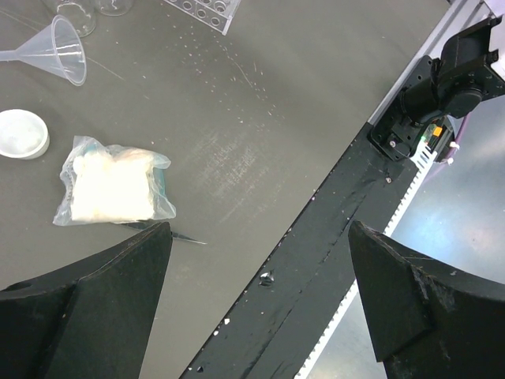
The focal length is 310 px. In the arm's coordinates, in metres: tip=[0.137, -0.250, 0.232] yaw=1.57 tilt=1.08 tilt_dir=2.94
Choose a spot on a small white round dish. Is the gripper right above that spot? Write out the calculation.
Small white round dish: at (24, 130)
Going straight down, the gripper lands at: (196, 239)
Error right in the image ≈ -0.167 m
Error up in the image ≈ 0.097 m
Image right, in the arm's axes = (cos(yaw), sin(yaw)) = (cos(1.57), sin(1.57)) = (0.001, 1.000)
Image up, in the arm's axes = (-sin(yaw), cos(yaw)) = (-1.000, 0.001)
Move = error right · image right + error up · image up = -0.167 · (0.001, 1.000) + 0.097 · (-1.000, 0.001) = (-0.097, -0.167) m
New position = tip + move = (0.137, -0.250) + (-0.097, -0.167) = (0.040, -0.417) m
Length of the move = √((-0.097)² + (-0.167)²) = 0.193 m
Lined up (within 0.02 m)? 0.193 ≥ 0.02, so no
